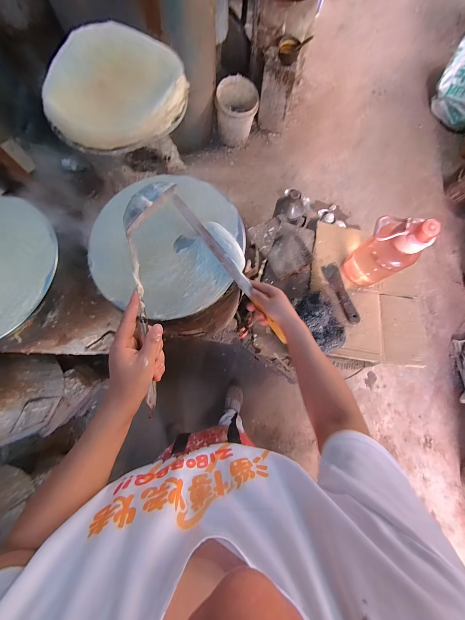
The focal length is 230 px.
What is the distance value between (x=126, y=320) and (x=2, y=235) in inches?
18.86

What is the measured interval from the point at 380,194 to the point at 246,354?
4.858 ft

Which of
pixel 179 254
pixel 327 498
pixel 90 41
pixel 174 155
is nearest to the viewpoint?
pixel 327 498

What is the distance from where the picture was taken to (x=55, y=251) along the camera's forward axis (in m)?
0.54

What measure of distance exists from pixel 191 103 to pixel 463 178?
6.116 ft

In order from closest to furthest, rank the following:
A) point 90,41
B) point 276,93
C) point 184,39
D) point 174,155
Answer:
point 90,41 < point 174,155 < point 184,39 < point 276,93

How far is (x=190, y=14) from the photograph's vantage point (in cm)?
108.6

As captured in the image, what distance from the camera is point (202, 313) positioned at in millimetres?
549

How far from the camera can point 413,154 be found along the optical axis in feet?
5.92

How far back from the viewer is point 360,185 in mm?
1679

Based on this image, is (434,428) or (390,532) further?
(434,428)

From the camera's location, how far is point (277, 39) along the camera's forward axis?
1.41 m

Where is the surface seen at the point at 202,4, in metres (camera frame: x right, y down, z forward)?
(-0.142, -1.432, 1.090)

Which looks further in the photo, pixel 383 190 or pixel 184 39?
pixel 383 190

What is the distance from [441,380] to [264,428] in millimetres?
1061

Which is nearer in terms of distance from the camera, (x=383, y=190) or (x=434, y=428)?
(x=434, y=428)

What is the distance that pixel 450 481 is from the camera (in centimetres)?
122.3

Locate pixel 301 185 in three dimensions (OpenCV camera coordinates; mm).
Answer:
(486, -875, 1636)

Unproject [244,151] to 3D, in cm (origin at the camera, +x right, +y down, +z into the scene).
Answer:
(8.6, -115.0, 169.2)

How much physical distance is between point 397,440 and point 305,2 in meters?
2.53

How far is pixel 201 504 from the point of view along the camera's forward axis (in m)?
0.25

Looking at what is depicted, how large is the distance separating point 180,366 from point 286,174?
4.830ft

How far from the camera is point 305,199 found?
3.966 feet
